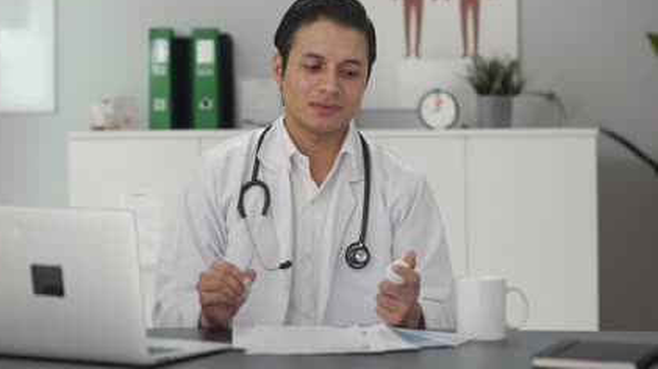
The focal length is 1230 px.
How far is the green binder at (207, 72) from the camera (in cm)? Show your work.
Endpoints: (205, 27), (205, 128)
Real size ~ 37.6 cm
Apparent size = 128 - 27 = 101 px
Depth = focal length * real size / apparent size = 1230 * 37.6 / 101 = 457.9 cm
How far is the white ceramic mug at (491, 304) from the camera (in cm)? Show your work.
Endpoints: (456, 308), (529, 308)
Real size ~ 12.7 cm
Apparent size = 529 - 456 = 73 px
Depth = focal length * real size / apparent size = 1230 * 12.7 / 73 = 214.0 cm
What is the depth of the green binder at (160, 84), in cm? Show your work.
Endpoints: (160, 27), (160, 129)
Real size ~ 38.3 cm
Apparent size = 129 - 27 = 102 px
Depth = focal length * real size / apparent size = 1230 * 38.3 / 102 = 461.9 cm
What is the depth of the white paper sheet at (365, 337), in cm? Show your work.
Endpoints: (232, 341), (467, 337)
Real size ~ 39.0 cm
Apparent size = sqrt((467 - 232)**2 + (341 - 337)**2) = 235 px
Depth = focal length * real size / apparent size = 1230 * 39.0 / 235 = 204.1 cm
